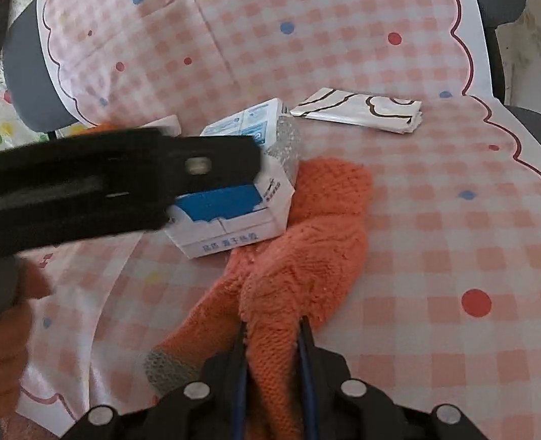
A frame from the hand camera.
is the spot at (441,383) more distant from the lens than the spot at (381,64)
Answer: no
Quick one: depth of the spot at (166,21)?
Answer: 12.1 in
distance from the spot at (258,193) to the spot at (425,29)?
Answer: 11.3 in
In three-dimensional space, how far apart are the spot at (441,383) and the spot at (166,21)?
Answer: 16.4 in
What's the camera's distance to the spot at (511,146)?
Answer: 7.5 in
